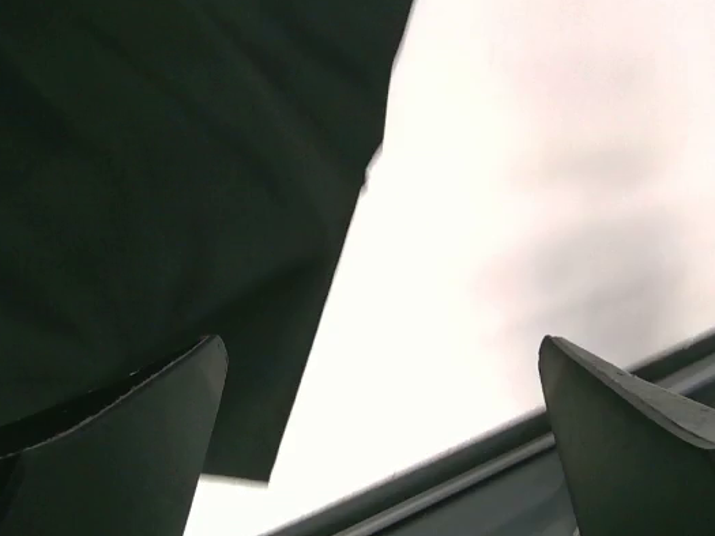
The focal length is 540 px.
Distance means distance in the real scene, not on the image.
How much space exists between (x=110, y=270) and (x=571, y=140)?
12.67 inches

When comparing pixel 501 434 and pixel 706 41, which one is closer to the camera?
pixel 501 434

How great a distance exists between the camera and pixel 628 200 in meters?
0.429

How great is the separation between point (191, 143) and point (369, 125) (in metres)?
0.100

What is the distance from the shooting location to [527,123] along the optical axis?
372mm

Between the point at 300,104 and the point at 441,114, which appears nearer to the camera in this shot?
the point at 300,104

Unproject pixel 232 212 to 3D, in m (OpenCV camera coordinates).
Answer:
(-0.065, -0.028, 0.283)

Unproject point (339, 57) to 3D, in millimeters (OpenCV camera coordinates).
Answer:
(-9, -116, 300)

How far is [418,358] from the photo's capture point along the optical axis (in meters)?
0.349

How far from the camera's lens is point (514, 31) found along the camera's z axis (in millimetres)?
359

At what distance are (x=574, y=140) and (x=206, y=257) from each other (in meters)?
0.281

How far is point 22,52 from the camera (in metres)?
0.238

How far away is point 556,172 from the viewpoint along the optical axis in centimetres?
38.9

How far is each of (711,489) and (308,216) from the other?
253mm

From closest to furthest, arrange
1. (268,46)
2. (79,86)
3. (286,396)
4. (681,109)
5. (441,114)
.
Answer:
(79,86) → (268,46) → (286,396) → (441,114) → (681,109)

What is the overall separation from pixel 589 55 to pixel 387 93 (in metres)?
0.182

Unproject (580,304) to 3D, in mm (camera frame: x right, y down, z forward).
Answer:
(178, 29, 415)

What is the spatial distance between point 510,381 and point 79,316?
0.284 metres

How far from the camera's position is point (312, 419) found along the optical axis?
319 mm

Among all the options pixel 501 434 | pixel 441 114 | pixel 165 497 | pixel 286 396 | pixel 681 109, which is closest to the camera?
pixel 165 497

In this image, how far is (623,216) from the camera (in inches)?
16.88

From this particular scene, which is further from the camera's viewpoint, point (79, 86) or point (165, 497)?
point (79, 86)

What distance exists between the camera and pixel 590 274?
16.41 inches
